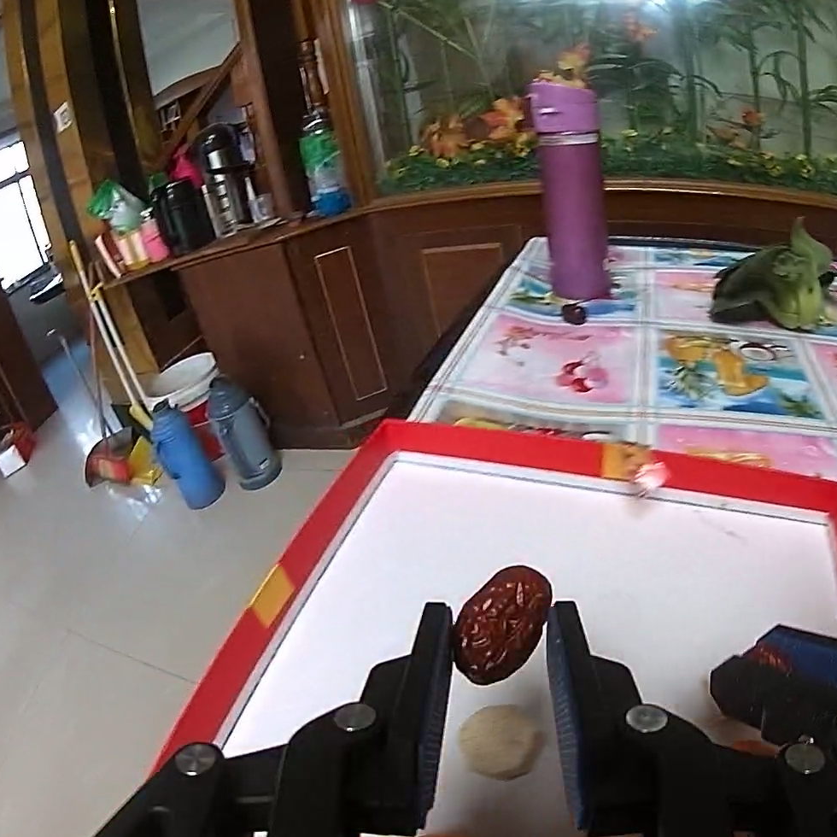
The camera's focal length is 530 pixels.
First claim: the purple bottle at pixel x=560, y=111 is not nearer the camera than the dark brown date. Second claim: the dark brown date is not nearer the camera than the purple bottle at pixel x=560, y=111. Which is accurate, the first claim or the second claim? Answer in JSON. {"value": "the first claim"}
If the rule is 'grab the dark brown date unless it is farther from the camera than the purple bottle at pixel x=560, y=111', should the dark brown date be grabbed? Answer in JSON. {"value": "yes"}
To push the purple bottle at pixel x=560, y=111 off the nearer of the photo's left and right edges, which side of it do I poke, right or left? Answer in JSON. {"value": "left"}
